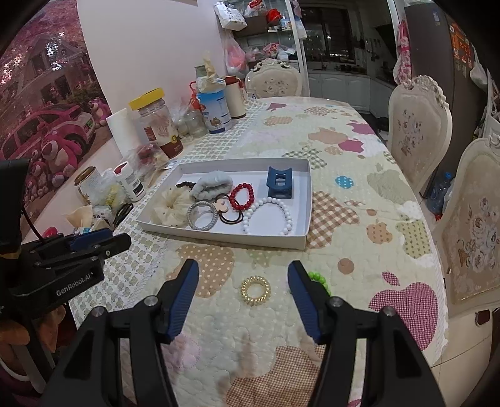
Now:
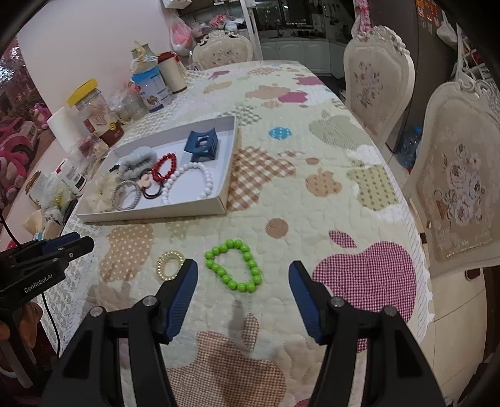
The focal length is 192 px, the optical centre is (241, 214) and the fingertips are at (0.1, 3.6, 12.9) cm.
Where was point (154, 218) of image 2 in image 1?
[234, 243]
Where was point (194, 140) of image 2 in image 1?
[273, 177]
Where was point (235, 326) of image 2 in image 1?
[310, 341]
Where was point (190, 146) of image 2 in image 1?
[270, 182]
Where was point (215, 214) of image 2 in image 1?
[296, 249]
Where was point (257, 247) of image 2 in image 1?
[330, 280]
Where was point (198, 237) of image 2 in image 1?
[280, 266]
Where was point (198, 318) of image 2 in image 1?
[278, 335]
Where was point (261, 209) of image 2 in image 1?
[334, 249]
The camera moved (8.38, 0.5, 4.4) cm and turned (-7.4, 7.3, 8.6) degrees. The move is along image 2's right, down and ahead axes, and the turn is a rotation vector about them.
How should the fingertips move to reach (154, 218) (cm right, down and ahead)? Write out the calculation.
Match in image 1: (234, 243)
Lens distortion: too large to triangulate
Depth by eye ~ 26.7 cm
Right of the camera ~ -13.0 cm
Down from the camera ~ 0.6 cm
Offset = (right, down, depth) - fingertips = (-13.0, 0.6, 26.7) - (0.1, 3.6, 12.9) = (-13.1, -3.0, 13.8) cm
Between the fingers? no
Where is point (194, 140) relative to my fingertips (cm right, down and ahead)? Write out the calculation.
Match in image 1: (273, 177)
Lens distortion: too large to triangulate
Depth by eye ~ 31.1 cm
Right of the camera ~ -8.1 cm
Down from the camera ~ -12.8 cm
Offset = (right, down, depth) - fingertips = (-8.1, -12.8, 31.1) - (0.1, 3.6, 12.9) = (-8.2, -16.4, 18.2) cm
Between the fingers? no
